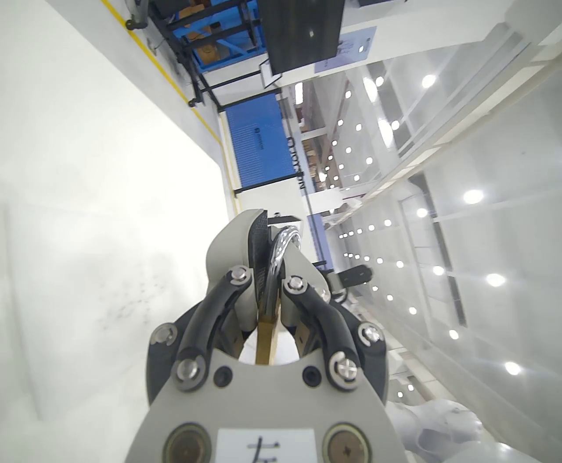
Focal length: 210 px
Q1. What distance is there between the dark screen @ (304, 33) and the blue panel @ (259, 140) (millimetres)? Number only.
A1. 1596

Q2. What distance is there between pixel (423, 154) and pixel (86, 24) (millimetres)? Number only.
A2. 7673

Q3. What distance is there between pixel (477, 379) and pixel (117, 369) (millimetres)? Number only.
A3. 9900

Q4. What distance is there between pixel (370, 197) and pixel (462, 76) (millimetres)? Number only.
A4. 4828

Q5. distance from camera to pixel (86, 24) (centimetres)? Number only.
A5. 108.9

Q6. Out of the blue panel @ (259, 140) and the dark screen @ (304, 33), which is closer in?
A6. dark screen

